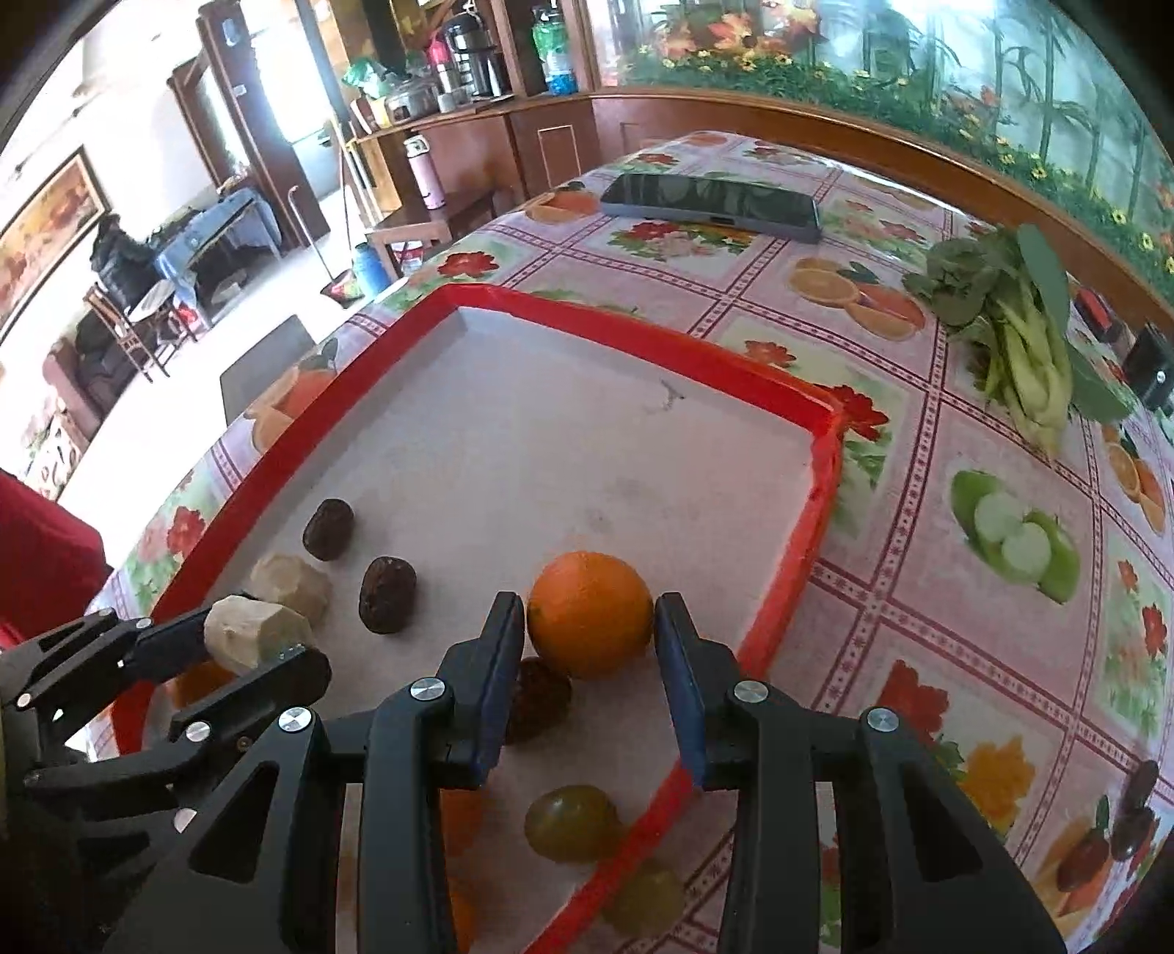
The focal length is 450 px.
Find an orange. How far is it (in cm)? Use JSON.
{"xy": [588, 610], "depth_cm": 10.8}
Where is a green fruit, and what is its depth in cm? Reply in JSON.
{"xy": [972, 485], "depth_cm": 13.9}
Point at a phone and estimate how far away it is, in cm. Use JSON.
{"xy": [784, 213], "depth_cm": 25.8}
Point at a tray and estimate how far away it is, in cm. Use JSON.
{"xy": [503, 432], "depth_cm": 18.5}
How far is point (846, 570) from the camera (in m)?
0.14
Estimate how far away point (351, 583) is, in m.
0.16
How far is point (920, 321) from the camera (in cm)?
19.7
